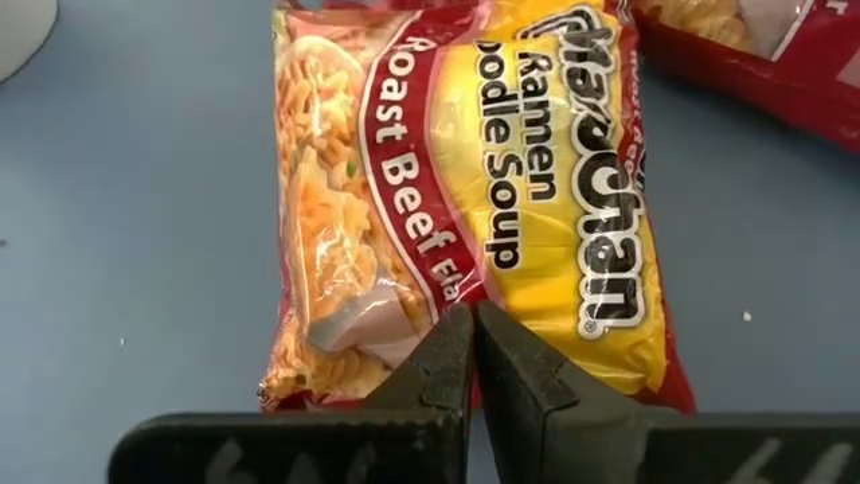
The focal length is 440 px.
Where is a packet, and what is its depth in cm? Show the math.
Location: (458, 120)
Endpoints: (280, 204), (646, 205)
Size in pixels = sqrt((646 - 280)^2 + (205 - 204)^2) = 366 px
Actual size ≈ 9.2 cm
Depth = focal length * actual size / size in pixels = 440 * 9.2 / 366 = 11.1 cm
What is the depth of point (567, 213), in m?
0.10
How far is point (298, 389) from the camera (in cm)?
10.5
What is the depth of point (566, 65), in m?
0.11
